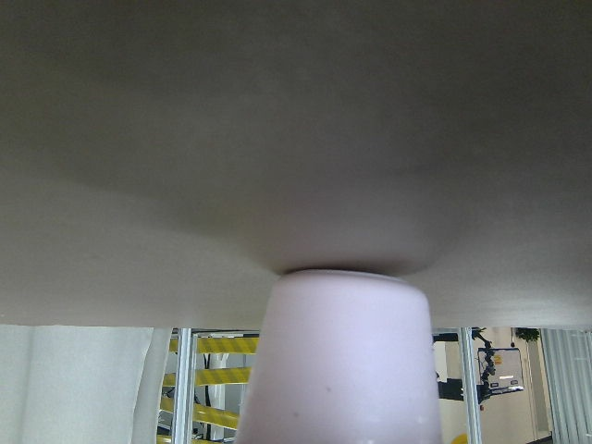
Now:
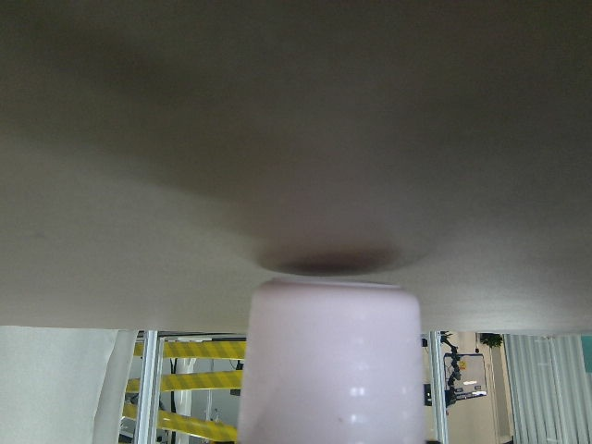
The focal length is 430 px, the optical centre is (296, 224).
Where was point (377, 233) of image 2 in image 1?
[385, 243]
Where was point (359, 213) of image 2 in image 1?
[365, 228]
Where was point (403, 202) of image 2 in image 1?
[401, 219]
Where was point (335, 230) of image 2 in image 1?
[347, 242]
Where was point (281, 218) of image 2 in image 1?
[299, 234]
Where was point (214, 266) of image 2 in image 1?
[243, 271]
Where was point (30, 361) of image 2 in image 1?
[72, 357]
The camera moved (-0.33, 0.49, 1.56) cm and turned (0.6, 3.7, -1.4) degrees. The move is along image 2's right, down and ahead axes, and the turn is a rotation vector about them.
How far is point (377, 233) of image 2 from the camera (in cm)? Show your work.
Match in image 1: (385, 243)
Lens distortion: small
With the camera's turn undone = (385, 243) rotated by (-0.6, -3.7, 1.4) degrees = (356, 249)
Disparity in x = 356 - 377 = -21 px
Pixels from centre = 356 - 296 = 60 px
Depth = (focal length · move right - pixels from centre · move ahead) / disparity = (430 · (-0.33) - 60 · 1.56) / (-21) = (-141.9 - 93.6) / (-21) = -235.5 / (-21) = 11.2 cm
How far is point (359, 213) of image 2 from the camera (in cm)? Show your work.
Match in image 1: (365, 228)
Lens distortion: small
With the camera's turn undone = (365, 228) rotated by (-0.6, -3.7, 1.4) degrees = (337, 234)
Disparity in x = 337 - 359 = -22 px
Pixels from centre = 337 - 296 = 41 px
Depth = (focal length · move right - pixels from centre · move ahead) / disparity = (430 · (-0.33) - 41 · 1.56) / (-22) = (-141.9 - 63.96) / (-22) = -205.86 / (-22) = 9.4 cm
